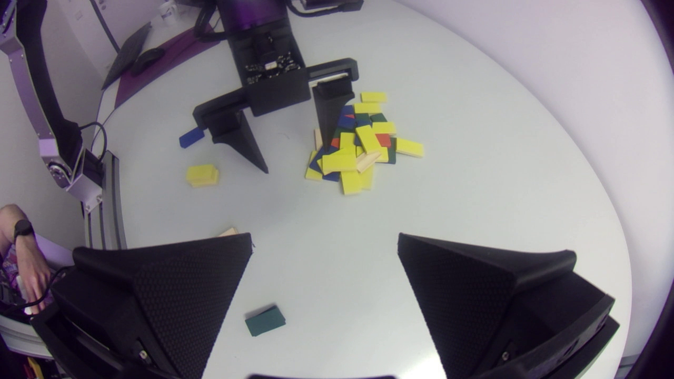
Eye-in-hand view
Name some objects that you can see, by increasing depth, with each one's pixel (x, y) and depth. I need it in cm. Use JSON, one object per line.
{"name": "dark green block", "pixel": [272, 318], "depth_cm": 22.3}
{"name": "yellow block", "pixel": [350, 180], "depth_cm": 29.8}
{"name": "yellow block", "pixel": [334, 162], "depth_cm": 30.1}
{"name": "yellow block", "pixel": [366, 177], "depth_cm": 30.5}
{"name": "light wooden block", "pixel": [364, 161], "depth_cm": 30.6}
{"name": "yellow block", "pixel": [370, 143], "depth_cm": 30.9}
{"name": "yellow block", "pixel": [403, 146], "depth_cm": 32.1}
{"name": "yellow block", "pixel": [346, 139], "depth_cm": 32.8}
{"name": "yellow block", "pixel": [378, 127], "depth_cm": 33.6}
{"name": "blue block", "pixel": [191, 137], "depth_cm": 34.7}
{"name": "yellow block", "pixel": [366, 108], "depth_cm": 36.3}
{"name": "yellow block", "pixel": [366, 97], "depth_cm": 37.6}
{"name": "black computer mouse", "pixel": [147, 58], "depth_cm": 48.9}

